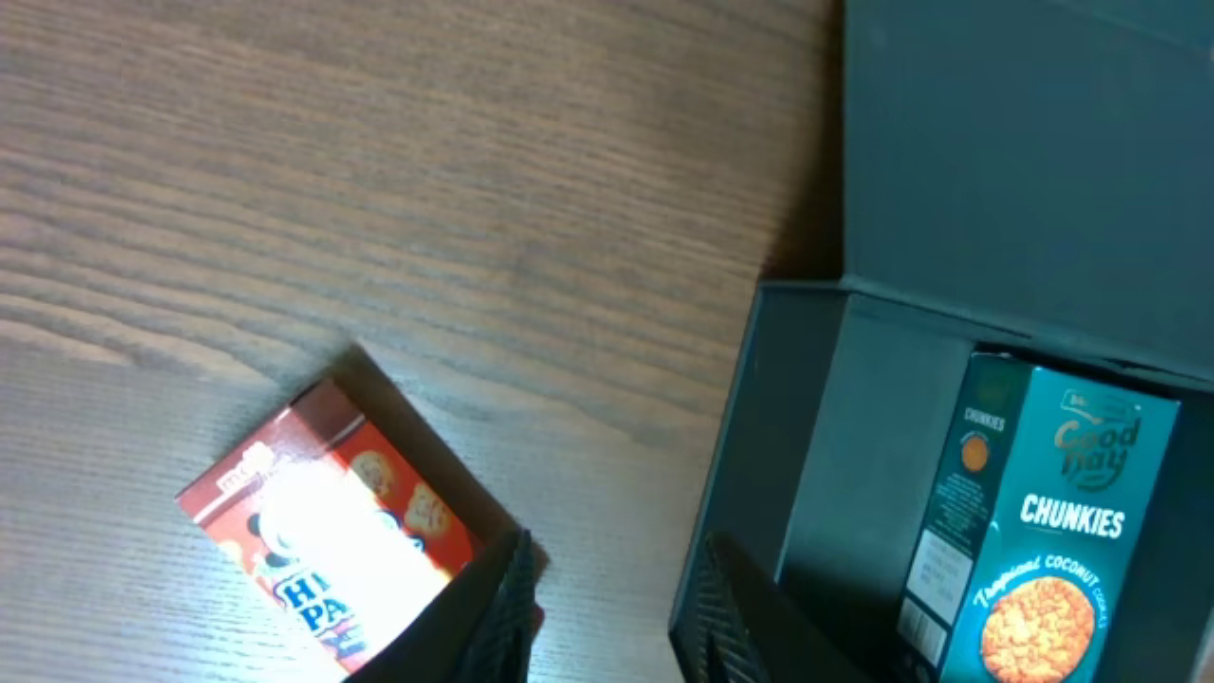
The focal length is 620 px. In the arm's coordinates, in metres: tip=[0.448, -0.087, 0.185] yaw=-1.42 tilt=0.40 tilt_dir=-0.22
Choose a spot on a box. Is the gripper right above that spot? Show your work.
Box: at (1055, 443)
Where the gripper would land: (545, 379)
Offset right in the image ≈ 0.222 m
Offset up in the image ≈ -0.025 m
Image right, in the arm's axes = (cos(yaw), sin(yaw)) = (cos(-1.42), sin(-1.42)) = (0.150, -0.989)
Image up, in the arm's axes = (-sin(yaw), cos(yaw)) = (0.989, 0.150)
Move = offset right × image right + offset up × image up = 0.222 × (0.150, -0.989) + (-0.025) × (0.989, 0.150) = (0.009, -0.223) m
Target = tip + move = (0.448, -0.087) + (0.009, -0.223) = (0.457, -0.310) m
Length of the move = √(0.009² + (-0.223)²) = 0.223 m
Lined up (within 0.02 m)? 0.223 ≥ 0.02, so no
